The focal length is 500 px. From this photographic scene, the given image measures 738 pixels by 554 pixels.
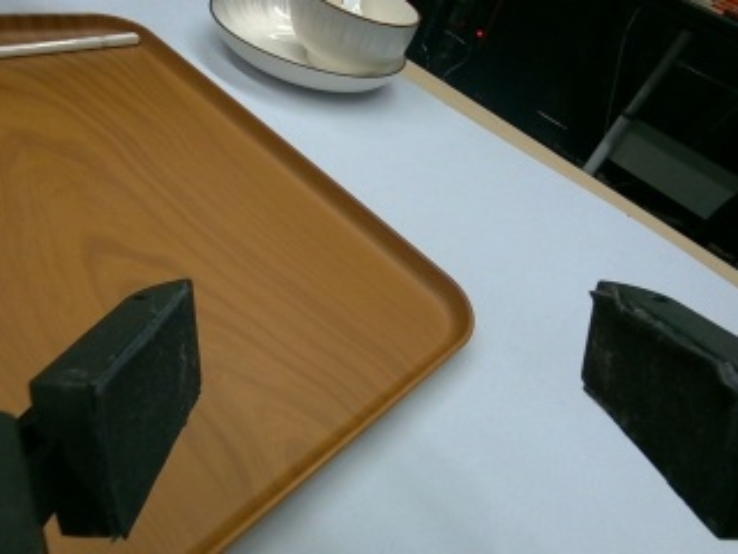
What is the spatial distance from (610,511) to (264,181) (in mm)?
253

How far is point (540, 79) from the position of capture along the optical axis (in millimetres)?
1829

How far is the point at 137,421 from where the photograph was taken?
2.79 inches

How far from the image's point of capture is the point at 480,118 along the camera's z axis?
20.28 inches

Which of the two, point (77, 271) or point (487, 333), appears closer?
point (77, 271)

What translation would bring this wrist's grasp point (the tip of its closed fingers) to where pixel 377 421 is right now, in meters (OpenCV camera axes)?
(-0.001, 0.056, 0.103)

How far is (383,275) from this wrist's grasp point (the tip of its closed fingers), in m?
0.171

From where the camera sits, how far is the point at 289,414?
20.3 centimetres

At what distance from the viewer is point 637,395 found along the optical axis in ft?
0.281

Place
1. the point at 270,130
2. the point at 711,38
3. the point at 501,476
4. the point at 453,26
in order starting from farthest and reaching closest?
the point at 453,26, the point at 711,38, the point at 270,130, the point at 501,476

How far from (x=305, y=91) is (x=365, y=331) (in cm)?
26.2

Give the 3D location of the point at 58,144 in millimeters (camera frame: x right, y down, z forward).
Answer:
(-176, -75, 276)

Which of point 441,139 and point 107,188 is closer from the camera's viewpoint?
point 107,188

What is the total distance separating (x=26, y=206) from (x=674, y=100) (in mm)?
1656

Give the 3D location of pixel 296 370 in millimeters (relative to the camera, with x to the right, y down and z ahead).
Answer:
(-32, 41, 219)

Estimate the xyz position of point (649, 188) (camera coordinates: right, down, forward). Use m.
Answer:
(0.873, -0.277, 1.591)

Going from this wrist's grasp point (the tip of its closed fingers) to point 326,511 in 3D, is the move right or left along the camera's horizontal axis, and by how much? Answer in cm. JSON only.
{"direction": "left", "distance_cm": 2.0}

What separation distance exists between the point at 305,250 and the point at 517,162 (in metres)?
0.256

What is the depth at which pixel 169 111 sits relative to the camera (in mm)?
334

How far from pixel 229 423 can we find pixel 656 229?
412 millimetres

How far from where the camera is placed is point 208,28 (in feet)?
1.511

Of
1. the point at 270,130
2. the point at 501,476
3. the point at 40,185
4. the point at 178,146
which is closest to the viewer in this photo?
the point at 501,476

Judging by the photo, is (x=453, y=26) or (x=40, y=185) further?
(x=453, y=26)

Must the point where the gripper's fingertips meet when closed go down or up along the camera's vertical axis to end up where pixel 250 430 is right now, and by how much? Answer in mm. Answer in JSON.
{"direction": "down", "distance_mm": 53}

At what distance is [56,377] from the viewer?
6.2 cm

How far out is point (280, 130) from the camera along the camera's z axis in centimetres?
36.8

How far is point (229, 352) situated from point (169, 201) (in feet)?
0.345
